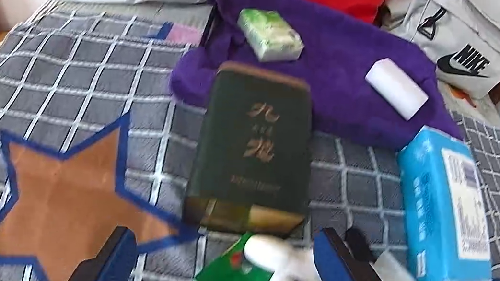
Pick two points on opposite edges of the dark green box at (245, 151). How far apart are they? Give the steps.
Real span ≈ 7.6 cm
Edge pixels: (198, 140), (310, 167)
Span in the image = sqrt((310 - 198)^2 + (167 - 140)^2) = 115 px
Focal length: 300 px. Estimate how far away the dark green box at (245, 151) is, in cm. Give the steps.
Depth = focal length * real span / span in the image = 300 * 7.6 / 115 = 19.8 cm
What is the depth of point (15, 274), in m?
0.166
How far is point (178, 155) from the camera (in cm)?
24.4
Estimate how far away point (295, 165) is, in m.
0.190
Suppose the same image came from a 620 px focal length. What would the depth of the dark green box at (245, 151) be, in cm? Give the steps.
Depth = focal length * real span / span in the image = 620 * 7.6 / 115 = 41.0 cm
